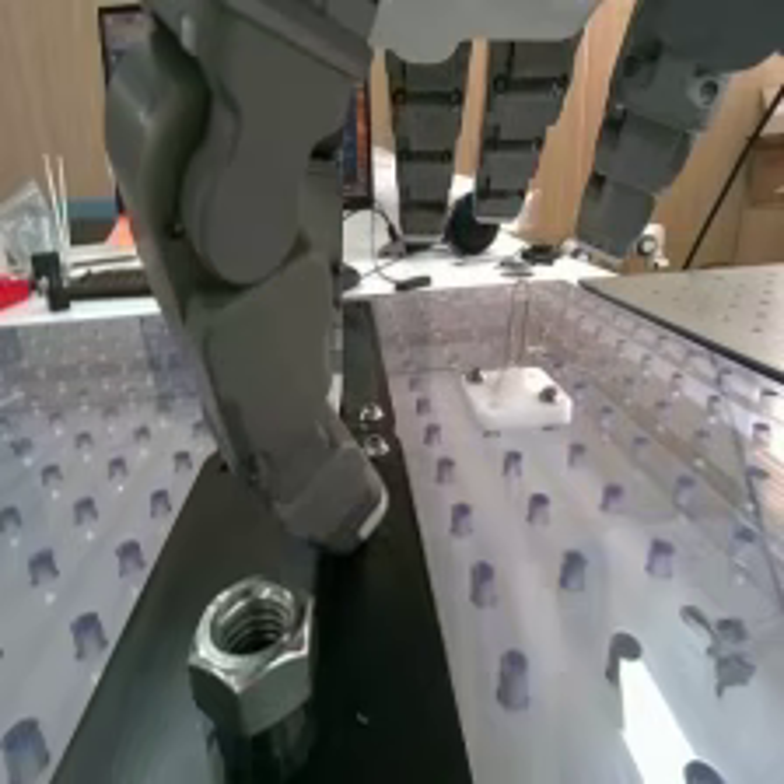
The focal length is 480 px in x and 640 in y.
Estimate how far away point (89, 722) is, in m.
0.085
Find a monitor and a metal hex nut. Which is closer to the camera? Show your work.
Monitor: at (120, 29), depth ≈ 93.7 cm
Metal hex nut: at (250, 666), depth ≈ 7.0 cm
Comparison: 7.0 < 93.7
Answer: metal hex nut
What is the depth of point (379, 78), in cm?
242.4
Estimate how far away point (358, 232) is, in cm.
115.2
